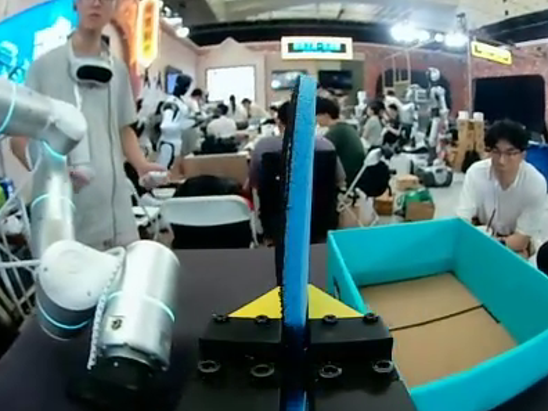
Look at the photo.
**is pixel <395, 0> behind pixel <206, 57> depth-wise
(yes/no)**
No.

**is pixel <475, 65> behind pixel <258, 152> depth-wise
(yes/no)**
Yes.

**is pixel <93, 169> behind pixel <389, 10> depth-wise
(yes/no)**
No.

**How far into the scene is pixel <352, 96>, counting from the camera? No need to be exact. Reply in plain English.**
Around 6.5 metres.

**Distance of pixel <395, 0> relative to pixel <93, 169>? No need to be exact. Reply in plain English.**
Straight line: 6.9 metres.

